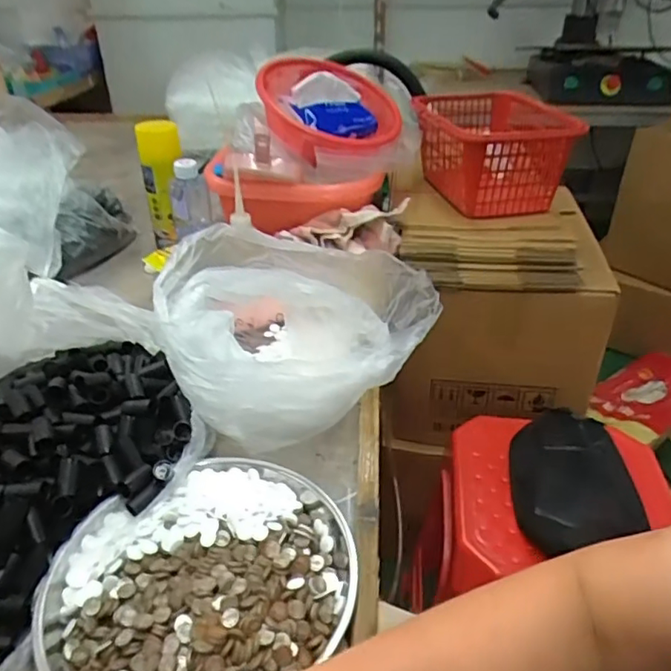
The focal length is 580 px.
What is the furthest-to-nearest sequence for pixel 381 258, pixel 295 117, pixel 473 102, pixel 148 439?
pixel 473 102
pixel 295 117
pixel 381 258
pixel 148 439

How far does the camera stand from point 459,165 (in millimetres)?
965

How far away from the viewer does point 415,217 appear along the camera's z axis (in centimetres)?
85.8

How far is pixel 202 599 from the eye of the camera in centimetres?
42.0

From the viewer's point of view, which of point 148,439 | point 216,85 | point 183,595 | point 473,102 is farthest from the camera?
point 216,85

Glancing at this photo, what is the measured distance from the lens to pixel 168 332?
531 millimetres

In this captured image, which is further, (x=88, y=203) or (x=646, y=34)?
(x=646, y=34)

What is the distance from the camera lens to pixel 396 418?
100.4 cm

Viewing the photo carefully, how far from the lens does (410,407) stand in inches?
38.92

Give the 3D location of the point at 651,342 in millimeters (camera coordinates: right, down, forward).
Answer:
(876, 20, 1618)

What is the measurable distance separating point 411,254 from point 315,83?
0.28m

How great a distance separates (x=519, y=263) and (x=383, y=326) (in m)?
0.30

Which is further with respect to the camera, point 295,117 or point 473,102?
point 473,102

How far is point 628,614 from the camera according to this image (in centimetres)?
30.2

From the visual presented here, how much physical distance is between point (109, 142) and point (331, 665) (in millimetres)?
1385

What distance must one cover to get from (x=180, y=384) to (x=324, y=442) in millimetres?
160

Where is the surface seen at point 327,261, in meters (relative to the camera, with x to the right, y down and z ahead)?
(-0.008, -0.079, 0.625)

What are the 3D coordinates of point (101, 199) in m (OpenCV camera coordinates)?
(-0.385, -0.224, 0.960)

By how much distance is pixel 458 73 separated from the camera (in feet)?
6.61

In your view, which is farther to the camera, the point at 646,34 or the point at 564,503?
the point at 646,34

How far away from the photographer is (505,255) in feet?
2.72

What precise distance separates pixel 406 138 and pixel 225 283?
0.43 m

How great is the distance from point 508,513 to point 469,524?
0.189ft
